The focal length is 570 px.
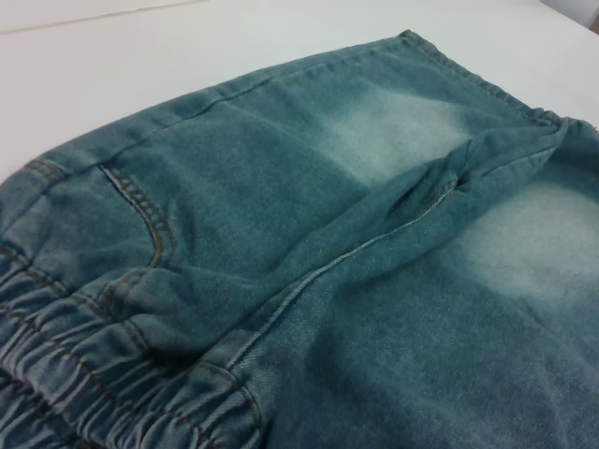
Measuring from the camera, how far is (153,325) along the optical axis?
0.760ft

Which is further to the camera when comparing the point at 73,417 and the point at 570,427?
the point at 570,427

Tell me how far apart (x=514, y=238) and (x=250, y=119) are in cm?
19.0

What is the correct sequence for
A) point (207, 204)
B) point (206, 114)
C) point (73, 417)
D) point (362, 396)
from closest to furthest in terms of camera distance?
1. point (73, 417)
2. point (362, 396)
3. point (207, 204)
4. point (206, 114)

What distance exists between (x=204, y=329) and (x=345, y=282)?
7.9 cm

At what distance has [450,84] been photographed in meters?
0.506

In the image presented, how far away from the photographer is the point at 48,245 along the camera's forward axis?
0.834ft

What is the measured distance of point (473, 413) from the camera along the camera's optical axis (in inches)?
10.46

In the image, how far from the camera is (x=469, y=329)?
0.304 m

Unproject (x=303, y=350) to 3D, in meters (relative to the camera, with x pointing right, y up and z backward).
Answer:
(0.004, -0.054, -0.249)

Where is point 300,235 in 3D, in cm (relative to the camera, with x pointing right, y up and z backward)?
(0.4, -0.4, -31.6)

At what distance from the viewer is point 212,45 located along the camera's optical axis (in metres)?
0.450

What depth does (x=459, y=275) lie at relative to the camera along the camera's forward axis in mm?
332

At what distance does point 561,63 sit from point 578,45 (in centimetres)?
8.8

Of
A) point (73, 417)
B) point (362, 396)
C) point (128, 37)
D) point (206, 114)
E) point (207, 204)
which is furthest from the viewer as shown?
point (128, 37)

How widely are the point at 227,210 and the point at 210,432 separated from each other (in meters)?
0.136

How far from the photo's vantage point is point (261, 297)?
0.256 meters

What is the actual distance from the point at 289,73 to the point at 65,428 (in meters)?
0.312

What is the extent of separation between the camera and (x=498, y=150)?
391 millimetres

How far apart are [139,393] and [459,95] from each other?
1.272ft

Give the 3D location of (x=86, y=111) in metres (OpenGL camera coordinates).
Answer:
(-0.126, 0.070, -0.349)

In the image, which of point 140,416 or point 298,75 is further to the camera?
point 298,75

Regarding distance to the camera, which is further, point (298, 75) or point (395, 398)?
point (298, 75)
